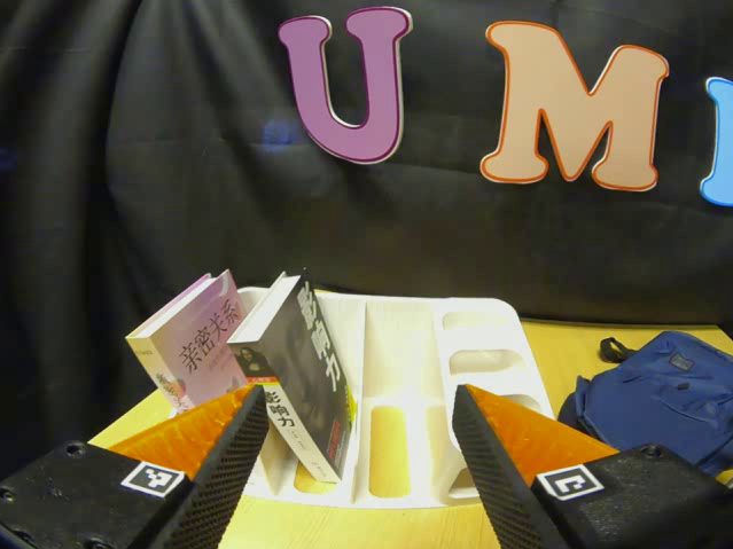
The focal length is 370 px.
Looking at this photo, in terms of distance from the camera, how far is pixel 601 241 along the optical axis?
1.912 ft

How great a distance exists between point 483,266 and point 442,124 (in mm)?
303

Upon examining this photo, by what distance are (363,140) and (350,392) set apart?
446mm

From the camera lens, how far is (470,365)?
381mm

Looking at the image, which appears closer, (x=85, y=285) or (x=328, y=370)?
(x=328, y=370)

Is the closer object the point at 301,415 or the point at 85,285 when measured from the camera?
the point at 301,415

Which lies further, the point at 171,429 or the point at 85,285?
the point at 85,285

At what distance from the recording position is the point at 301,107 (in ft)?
1.84

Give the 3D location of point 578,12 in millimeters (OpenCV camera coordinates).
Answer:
(348, -466, 367)

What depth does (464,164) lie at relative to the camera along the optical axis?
1.847ft

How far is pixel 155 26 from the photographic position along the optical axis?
45.4 centimetres

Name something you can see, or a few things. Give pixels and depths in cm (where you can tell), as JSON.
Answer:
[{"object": "black book", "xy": [303, 373], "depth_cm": 33.0}, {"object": "pink book", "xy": [194, 350], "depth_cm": 29.3}, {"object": "bookshelf", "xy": [425, 389]}]

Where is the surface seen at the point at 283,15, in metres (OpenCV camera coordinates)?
(-0.146, -0.502, 0.472)

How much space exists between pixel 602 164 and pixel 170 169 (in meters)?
0.78

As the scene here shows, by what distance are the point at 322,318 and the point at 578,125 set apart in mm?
514

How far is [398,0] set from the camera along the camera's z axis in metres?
0.43

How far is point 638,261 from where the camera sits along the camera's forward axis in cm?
57.6

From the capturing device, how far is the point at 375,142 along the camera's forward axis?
1.867 feet
